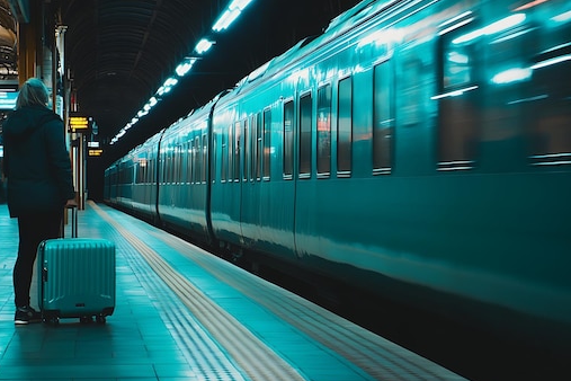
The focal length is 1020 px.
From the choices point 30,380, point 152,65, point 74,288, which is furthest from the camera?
point 152,65

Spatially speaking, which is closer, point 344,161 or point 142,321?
point 142,321

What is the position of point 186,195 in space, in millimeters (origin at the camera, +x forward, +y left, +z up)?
(23801, 2310, -118)

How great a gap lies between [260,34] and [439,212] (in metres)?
22.2

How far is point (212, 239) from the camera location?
2024cm

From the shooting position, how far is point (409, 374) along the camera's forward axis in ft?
19.5

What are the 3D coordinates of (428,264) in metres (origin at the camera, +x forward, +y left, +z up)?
(7.59, -1.06, -0.55)

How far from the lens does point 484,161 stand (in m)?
6.66

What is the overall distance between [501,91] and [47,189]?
366cm

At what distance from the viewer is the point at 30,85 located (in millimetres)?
8209

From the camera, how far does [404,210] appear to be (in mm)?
8113

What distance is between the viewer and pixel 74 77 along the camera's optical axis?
152 ft

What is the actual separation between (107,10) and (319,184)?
23.3m

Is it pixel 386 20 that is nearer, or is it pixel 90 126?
pixel 386 20

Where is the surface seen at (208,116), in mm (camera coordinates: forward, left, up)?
(20668, 1552, 1495)

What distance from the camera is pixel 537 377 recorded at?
7.79 metres

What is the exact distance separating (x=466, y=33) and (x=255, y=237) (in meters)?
8.03

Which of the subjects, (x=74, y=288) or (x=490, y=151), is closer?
(x=490, y=151)

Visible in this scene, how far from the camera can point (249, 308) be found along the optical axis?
9.31 meters

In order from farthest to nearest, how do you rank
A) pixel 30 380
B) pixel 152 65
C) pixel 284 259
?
pixel 152 65 → pixel 284 259 → pixel 30 380

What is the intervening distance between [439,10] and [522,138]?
1.78 m

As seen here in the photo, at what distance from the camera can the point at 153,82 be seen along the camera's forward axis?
47.7m

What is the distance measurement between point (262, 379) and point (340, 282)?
5.55m
